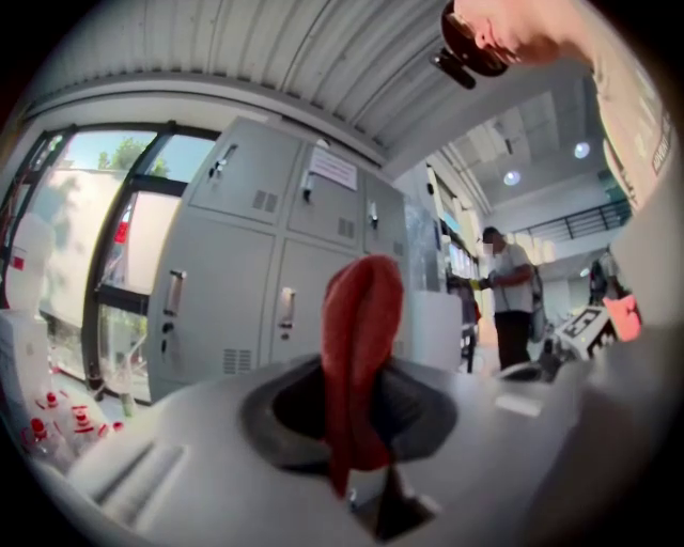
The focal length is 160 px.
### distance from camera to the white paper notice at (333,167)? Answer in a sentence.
It's 59.9 cm away.

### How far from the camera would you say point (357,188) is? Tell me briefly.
Somewhere near 64.9 cm.

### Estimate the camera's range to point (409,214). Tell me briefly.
Approximately 95.2 cm.

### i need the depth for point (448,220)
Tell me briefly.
Somewhere near 322.8 cm.

